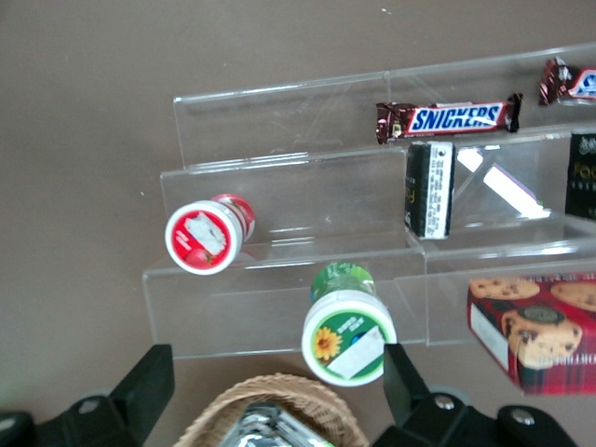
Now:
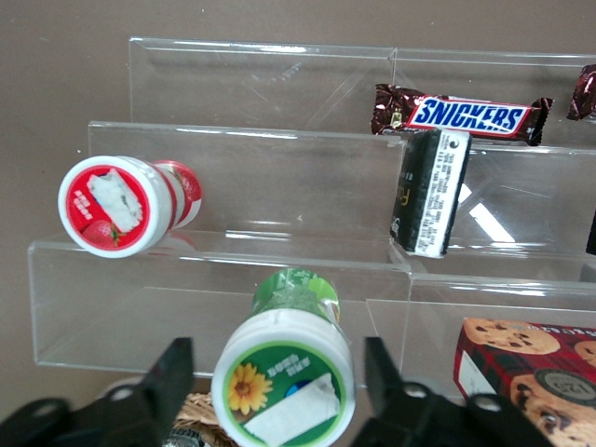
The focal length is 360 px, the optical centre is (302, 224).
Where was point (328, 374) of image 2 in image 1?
[376, 327]
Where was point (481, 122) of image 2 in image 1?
[467, 121]
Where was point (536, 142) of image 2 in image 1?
[515, 129]
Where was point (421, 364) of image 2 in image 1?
[442, 319]
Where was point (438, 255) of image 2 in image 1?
[443, 237]
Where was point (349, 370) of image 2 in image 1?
[390, 322]
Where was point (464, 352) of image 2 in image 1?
[472, 305]
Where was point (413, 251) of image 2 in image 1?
[424, 236]
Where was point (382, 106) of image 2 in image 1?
[383, 120]
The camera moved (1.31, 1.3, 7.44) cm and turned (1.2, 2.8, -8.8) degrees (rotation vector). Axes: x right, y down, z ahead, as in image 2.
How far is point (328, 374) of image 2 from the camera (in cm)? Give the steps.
Same point in image 1: (376, 327)
Lens distortion: small
With the camera's turn undone = (376, 327) rotated by (-1.2, -2.8, 8.8) degrees = (341, 343)
Shift in y = 343 - 374 = -31 px
Pixels from centre = 343 - 224 = 119 px
Depth = (focal length × move down - pixels from centre × move ahead) / shift = (360 × 1.3 - 119 × 7.44) / (-31) = (468 - 885.36) / (-31) = -417.36 / (-31) = 13.5 cm
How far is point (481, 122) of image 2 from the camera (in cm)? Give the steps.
Same point in image 1: (467, 121)
Lens distortion: small
With the camera's turn undone = (467, 121) rotated by (-1.2, -2.8, 8.8) degrees = (458, 156)
Shift in y = 156 - 122 = 34 px
Pixels from centre = 156 - 224 = -68 px
Depth = (focal length × move down - pixels from centre × move ahead) / shift = (360 × 1.3 - (-68) × 7.44) / 34 = (468 - (-505.92)) / 34 = 973.92 / 34 = 28.6 cm
